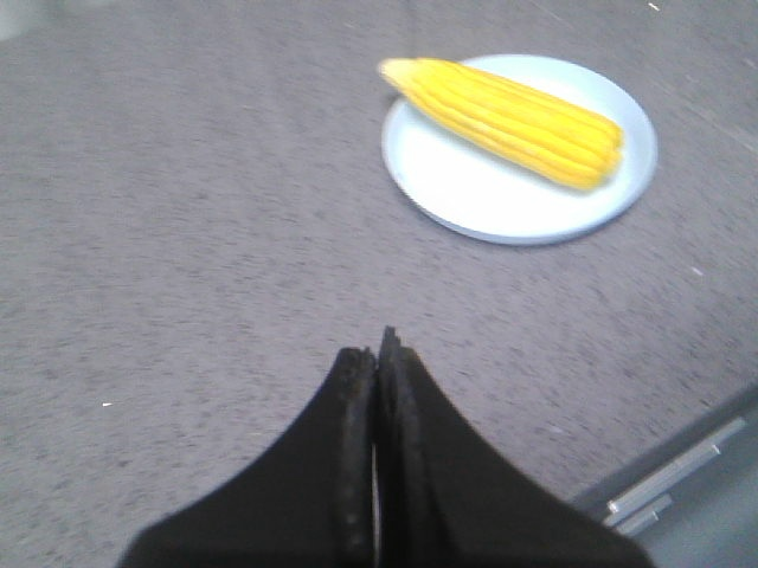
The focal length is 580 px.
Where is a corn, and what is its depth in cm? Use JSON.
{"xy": [566, 142], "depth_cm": 37.1}
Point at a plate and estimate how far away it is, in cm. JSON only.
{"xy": [482, 195], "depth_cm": 39.8}
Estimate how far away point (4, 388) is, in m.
0.348
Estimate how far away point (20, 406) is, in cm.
34.0
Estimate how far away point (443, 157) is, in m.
0.424
